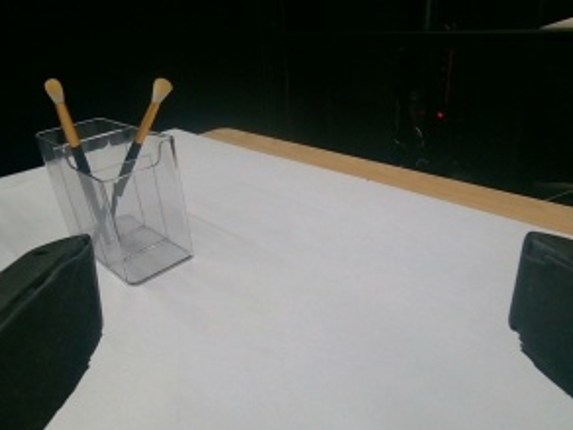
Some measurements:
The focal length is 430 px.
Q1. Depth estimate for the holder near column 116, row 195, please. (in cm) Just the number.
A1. 28.8

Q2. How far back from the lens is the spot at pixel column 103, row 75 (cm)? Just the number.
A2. 115.1

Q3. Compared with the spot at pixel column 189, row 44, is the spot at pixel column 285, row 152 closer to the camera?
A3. yep

